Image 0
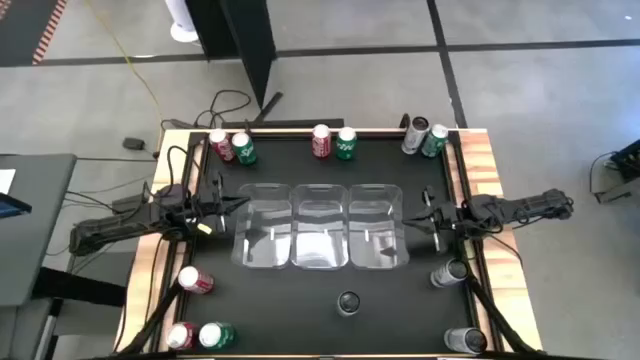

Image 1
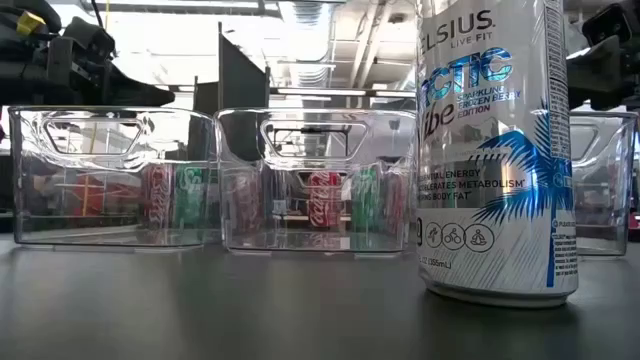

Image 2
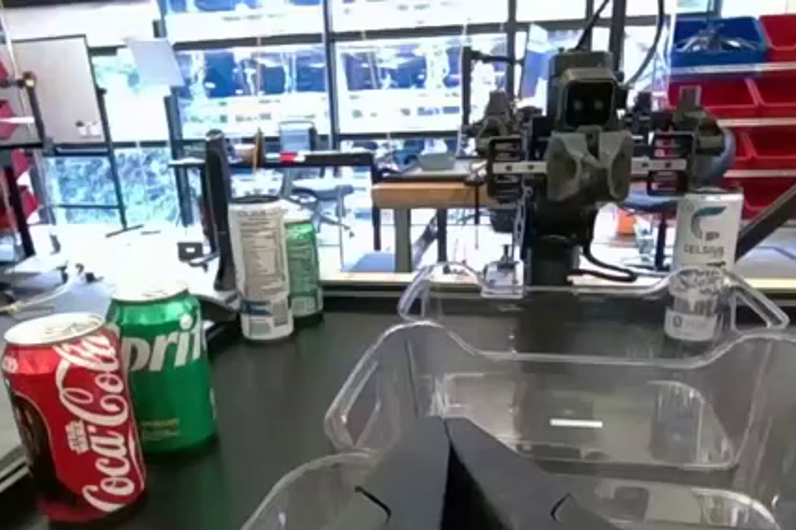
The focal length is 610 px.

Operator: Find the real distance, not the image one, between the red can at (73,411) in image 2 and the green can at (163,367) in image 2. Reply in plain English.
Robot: About 7.8 centimetres, straight-line.
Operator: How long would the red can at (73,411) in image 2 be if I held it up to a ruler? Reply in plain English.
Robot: Best guess, 12.4 centimetres.
